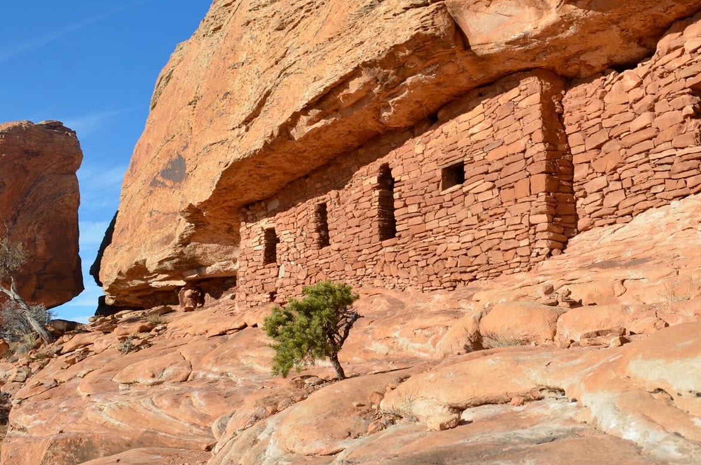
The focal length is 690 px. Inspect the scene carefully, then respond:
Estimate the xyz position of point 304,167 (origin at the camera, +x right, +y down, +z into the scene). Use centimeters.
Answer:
(-79, -115, 1198)

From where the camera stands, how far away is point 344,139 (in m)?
10.8

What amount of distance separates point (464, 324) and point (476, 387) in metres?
2.47

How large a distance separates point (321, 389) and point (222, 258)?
1101 cm

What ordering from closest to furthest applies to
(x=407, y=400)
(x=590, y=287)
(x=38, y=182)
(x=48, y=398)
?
(x=407, y=400) → (x=590, y=287) → (x=48, y=398) → (x=38, y=182)

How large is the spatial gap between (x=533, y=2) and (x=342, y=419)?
545 centimetres

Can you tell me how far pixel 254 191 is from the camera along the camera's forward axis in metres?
13.2

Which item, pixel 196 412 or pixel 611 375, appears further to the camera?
pixel 196 412

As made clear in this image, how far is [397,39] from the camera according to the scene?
339 inches

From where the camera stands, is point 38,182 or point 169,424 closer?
point 169,424

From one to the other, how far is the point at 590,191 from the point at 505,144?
121cm

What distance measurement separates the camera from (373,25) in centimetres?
901

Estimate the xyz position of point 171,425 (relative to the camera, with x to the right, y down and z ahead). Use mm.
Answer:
(-2133, 2306, 8631)

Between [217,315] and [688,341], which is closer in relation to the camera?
[688,341]

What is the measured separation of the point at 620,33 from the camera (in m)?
7.57

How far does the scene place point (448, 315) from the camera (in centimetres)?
784

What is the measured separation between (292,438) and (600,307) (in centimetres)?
262

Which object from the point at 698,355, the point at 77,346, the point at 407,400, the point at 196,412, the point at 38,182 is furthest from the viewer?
the point at 38,182

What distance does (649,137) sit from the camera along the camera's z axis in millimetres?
7312

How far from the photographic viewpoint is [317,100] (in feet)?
33.3

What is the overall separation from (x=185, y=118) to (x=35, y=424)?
21.8 feet

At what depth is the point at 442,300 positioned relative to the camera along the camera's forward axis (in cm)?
864

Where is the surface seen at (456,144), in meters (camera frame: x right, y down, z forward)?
(1.45, -1.20, 9.24)
